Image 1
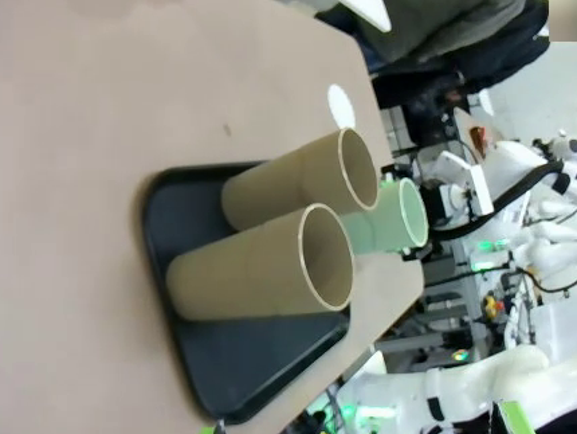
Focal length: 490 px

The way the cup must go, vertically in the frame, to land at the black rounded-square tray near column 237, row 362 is down.
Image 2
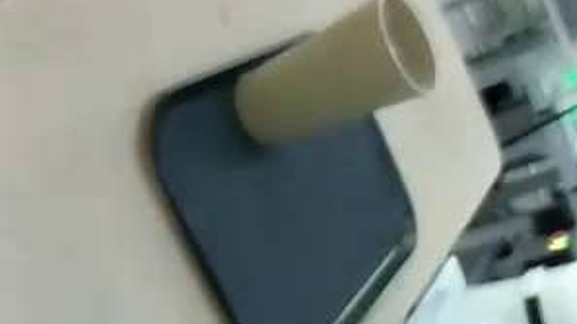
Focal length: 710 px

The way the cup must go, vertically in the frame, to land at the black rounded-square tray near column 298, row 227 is down.
